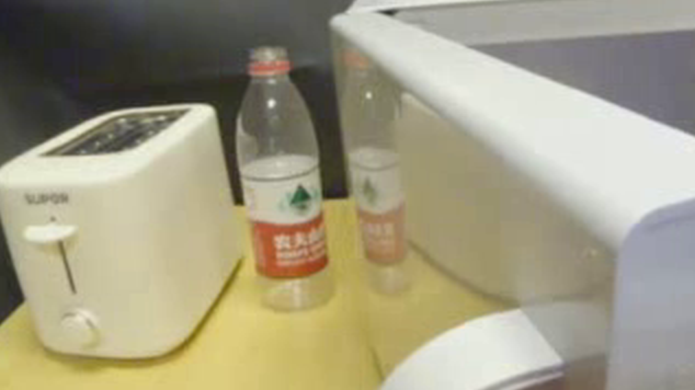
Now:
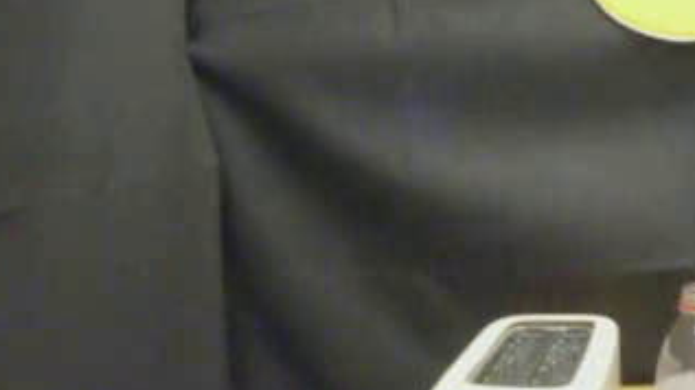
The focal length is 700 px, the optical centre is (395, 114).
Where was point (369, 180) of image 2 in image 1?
[0, 4]
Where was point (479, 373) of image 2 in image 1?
[57, 151]
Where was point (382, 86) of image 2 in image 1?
out of view
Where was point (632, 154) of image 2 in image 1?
out of view
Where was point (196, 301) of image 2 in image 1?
out of view
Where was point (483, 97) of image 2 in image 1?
out of view
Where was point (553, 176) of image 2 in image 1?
out of view
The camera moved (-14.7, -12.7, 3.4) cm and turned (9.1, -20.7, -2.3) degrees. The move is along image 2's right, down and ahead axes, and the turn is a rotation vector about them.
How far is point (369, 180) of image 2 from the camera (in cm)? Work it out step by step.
Same point in image 1: (0, 4)
Lens distortion: too large to triangulate
Depth ≈ 85.5 cm
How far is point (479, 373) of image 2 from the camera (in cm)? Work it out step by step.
Same point in image 1: (57, 151)
Lens distortion: too large to triangulate
Depth ≈ 52.5 cm
